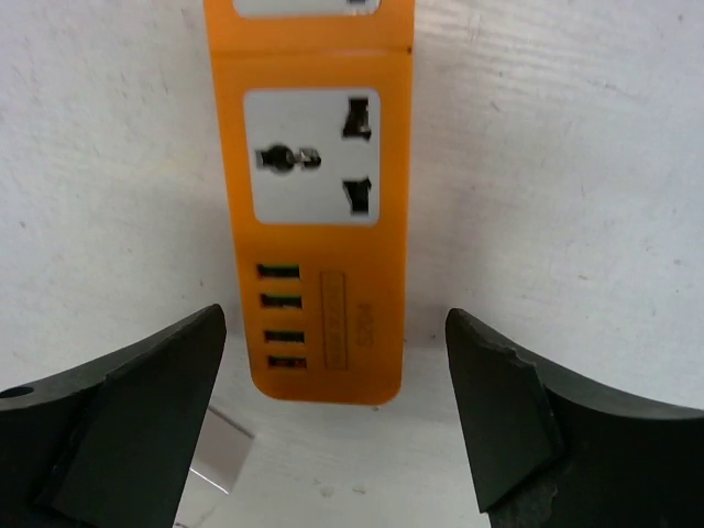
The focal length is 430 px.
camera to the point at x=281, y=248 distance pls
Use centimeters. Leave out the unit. 12.0
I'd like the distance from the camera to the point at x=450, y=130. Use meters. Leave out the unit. 0.132
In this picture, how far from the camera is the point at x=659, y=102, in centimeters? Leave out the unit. 12.3
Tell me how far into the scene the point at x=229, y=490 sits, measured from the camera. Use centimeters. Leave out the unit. 16.7
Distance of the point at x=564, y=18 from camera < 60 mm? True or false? False
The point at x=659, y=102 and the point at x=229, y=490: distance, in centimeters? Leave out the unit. 19.7
